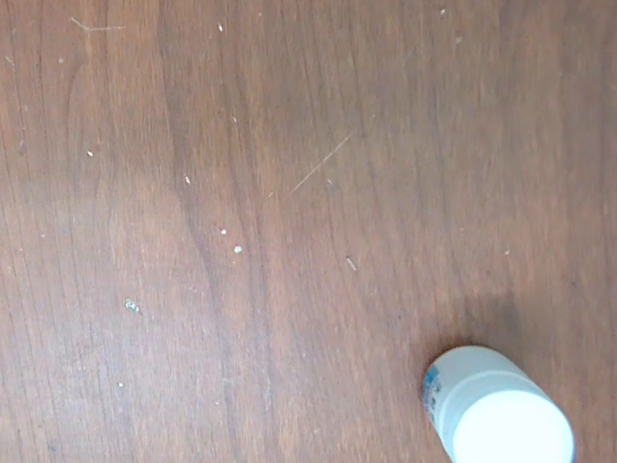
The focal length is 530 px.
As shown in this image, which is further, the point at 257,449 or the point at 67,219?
the point at 257,449

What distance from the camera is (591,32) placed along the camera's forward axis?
0.620ft

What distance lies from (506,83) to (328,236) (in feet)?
0.236

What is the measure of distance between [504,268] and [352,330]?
0.175 ft

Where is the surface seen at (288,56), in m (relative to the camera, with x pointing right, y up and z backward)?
(-0.009, 0.056, -0.183)

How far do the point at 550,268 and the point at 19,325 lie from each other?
194 millimetres

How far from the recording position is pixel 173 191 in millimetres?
188

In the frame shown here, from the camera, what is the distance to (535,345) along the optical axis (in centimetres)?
20.6

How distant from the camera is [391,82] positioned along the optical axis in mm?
187

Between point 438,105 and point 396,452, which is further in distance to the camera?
point 396,452

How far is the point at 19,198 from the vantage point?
0.604ft

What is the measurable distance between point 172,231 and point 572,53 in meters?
0.140

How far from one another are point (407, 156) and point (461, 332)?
0.061m

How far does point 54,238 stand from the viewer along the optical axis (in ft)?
0.615

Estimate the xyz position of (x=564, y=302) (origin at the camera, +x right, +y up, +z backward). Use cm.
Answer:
(8.1, -2.2, -20.4)

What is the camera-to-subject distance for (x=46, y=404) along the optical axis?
19.8 cm

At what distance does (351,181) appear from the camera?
19.2 cm

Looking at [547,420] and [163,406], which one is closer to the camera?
[547,420]

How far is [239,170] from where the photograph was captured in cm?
18.8

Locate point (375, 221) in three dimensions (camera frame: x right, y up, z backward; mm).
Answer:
(20, 4, -195)

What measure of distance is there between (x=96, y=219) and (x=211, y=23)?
7.9 cm
